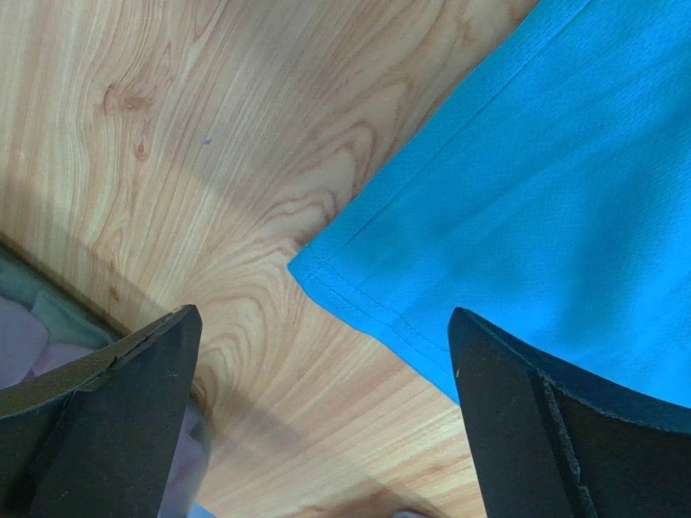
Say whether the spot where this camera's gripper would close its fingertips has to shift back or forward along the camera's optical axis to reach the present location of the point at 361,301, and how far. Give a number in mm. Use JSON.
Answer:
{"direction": "forward", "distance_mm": 34}

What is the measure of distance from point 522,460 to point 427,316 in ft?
0.294

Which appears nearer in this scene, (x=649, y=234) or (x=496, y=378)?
(x=496, y=378)

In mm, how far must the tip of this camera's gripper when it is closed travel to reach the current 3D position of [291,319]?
66

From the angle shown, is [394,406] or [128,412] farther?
[394,406]

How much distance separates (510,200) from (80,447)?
0.131 metres

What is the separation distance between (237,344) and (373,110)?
14.2cm

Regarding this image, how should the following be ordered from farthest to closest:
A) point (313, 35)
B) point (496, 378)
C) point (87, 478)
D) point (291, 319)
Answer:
point (291, 319) > point (313, 35) > point (496, 378) > point (87, 478)

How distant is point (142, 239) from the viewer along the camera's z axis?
21.5 cm

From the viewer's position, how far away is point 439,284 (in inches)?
6.84

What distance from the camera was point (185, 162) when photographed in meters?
0.182

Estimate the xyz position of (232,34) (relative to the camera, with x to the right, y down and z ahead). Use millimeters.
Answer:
(-36, -71, 147)

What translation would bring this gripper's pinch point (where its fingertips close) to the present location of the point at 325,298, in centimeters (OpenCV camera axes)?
(-0.1, -0.5, 3.5)

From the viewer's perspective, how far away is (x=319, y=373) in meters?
0.227

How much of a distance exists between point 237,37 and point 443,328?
0.127m

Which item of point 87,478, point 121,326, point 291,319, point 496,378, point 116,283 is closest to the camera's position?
point 87,478

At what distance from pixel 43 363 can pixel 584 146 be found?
0.241 metres

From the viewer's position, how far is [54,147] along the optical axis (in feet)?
0.657

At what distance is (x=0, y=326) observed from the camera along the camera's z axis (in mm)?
212

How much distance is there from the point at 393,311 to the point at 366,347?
3.1cm

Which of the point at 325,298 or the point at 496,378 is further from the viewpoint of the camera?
the point at 325,298

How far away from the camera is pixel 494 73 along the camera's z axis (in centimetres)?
13.0

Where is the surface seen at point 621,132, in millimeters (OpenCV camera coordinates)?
(74, -34, 129)

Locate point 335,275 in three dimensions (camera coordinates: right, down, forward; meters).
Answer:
(-0.004, 0.006, 0.178)

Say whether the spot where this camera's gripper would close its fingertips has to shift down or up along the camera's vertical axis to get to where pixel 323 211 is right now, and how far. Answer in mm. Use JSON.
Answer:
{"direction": "up", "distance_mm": 38}

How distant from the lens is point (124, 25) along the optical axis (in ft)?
0.516

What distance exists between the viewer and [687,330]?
155mm
